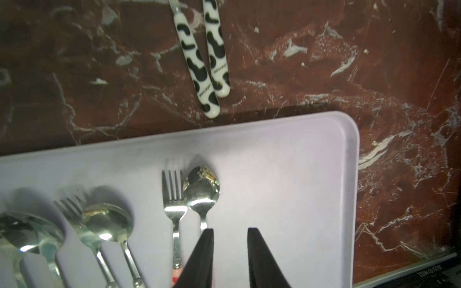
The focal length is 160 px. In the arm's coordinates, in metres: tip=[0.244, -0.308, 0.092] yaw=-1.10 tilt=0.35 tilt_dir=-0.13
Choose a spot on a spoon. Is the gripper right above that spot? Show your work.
Spoon: pixel (200, 186)
Where the gripper would land: (217, 186)
Gap right in the image ≈ -0.016 m
Gap up in the image ≈ 0.002 m
Image right, in the arm's axes = (cos(yaw), sin(yaw)) = (cos(-1.10), sin(-1.10)) = (0.454, -0.891)
Image up, in the arm's axes = (-sin(yaw), cos(yaw)) = (0.891, 0.454)
Move = gap right × image right + gap up × image up = -0.016 × (0.454, -0.891) + 0.002 × (0.891, 0.454) = (-0.005, 0.015) m
Goal = tip + move = (0.244, -0.308) + (-0.005, 0.015) = (0.239, -0.293) m
Distance to move = √((-0.005)² + 0.015²) = 0.016 m
Lined up (within 0.02 m)? 0.016 < 0.02, so yes
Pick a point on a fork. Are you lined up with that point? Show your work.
Fork: pixel (175, 207)
Where the gripper would land: (217, 186)
Gap right in the image ≈ -0.041 m
Gap up in the image ≈ -0.023 m
Image right, in the arm's axes = (cos(yaw), sin(yaw)) = (cos(-1.10), sin(-1.10)) = (0.454, -0.891)
Image up, in the arm's axes = (-sin(yaw), cos(yaw)) = (0.891, 0.454)
Move = gap right × image right + gap up × image up = -0.041 × (0.454, -0.891) + (-0.023) × (0.891, 0.454) = (-0.039, 0.026) m
Goal = tip + move = (0.244, -0.308) + (-0.039, 0.026) = (0.205, -0.282) m
Distance to move = √((-0.039)² + 0.026²) = 0.047 m
Lined up (within 0.02 m)? 0.047 ≥ 0.02, so no
